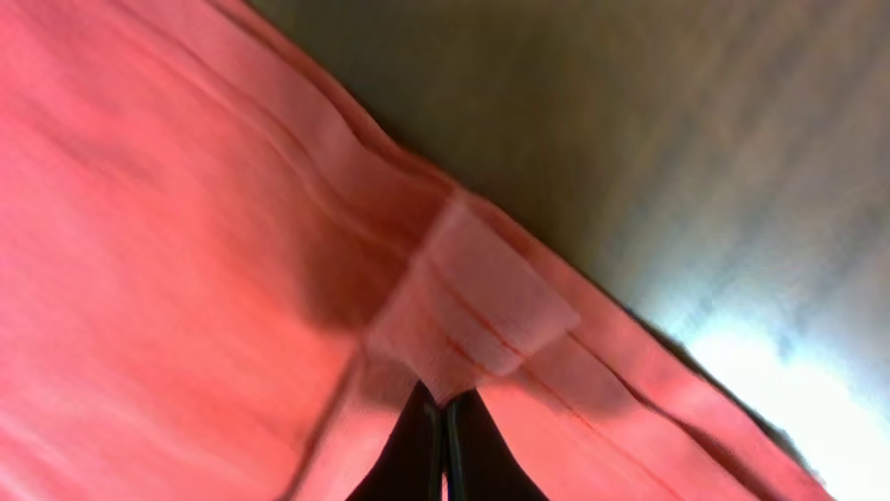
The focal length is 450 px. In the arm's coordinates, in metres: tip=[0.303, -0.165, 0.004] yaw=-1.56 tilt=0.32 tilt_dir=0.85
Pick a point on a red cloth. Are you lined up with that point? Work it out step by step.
Red cloth: pixel (255, 269)
Where the gripper would land: (455, 379)
Gap right in the picture ≈ -0.052 m
Gap up in the picture ≈ 0.024 m
Picture right, in the arm's axes = (cos(yaw), sin(yaw)) = (cos(-1.56), sin(-1.56)) = (0.011, -1.000)
Picture up, in the arm's axes = (-sin(yaw), cos(yaw)) = (1.000, 0.011)
Move = gap right × picture right + gap up × picture up = -0.052 × (0.011, -1.000) + 0.024 × (1.000, 0.011) = (0.023, 0.052) m
Target = tip + move = (0.303, -0.165) + (0.023, 0.052) = (0.326, -0.113) m
Distance to move = √(0.023² + 0.052²) = 0.057 m
Lined up (within 0.02 m)? 0.057 ≥ 0.02, so no
